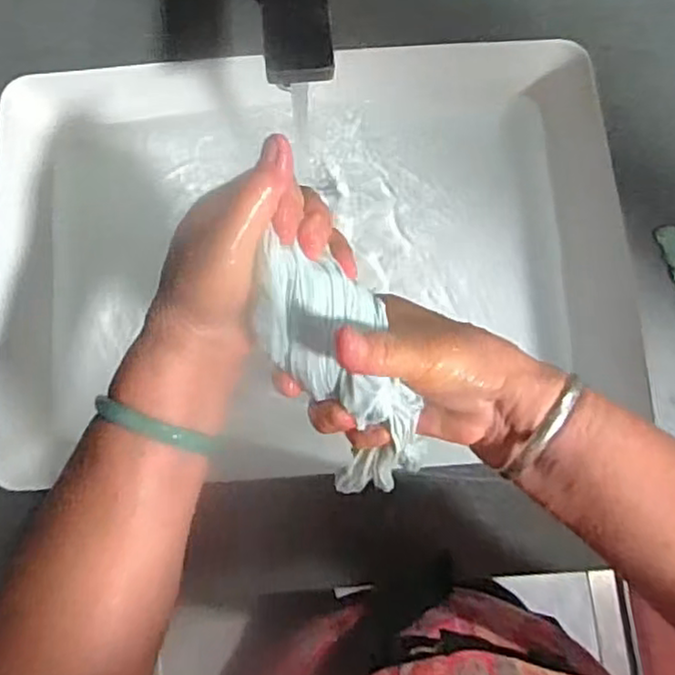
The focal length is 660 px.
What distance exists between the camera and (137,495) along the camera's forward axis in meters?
0.357

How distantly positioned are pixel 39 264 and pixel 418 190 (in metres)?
0.355

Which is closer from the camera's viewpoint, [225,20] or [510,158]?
[225,20]

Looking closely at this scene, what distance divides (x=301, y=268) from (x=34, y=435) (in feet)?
0.969

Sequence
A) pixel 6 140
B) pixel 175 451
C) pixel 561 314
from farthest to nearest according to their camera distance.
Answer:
pixel 561 314 → pixel 6 140 → pixel 175 451

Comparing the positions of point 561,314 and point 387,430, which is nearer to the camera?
point 387,430

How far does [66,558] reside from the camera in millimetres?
348

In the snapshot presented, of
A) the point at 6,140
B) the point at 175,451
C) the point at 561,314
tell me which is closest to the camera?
the point at 175,451

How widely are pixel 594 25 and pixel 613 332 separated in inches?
10.02

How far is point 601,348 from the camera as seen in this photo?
56.3cm

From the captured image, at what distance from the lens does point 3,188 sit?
521 millimetres

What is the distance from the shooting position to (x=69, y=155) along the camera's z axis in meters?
0.589

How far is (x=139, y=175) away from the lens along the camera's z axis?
2.010 feet

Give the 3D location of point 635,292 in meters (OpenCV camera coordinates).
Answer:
(0.222, -0.040, 0.525)

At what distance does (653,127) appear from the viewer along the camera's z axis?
53.6 cm

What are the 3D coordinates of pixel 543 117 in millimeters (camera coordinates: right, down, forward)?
(183, -203, 587)

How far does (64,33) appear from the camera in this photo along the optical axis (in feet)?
1.759

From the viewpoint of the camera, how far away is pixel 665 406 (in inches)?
20.65

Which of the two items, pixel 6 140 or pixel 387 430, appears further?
pixel 6 140

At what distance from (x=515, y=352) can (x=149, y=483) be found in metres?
0.212

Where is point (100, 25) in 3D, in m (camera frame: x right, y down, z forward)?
(-0.211, -0.278, 0.532)

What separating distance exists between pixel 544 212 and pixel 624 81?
0.128 meters

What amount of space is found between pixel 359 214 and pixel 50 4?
1.124 feet
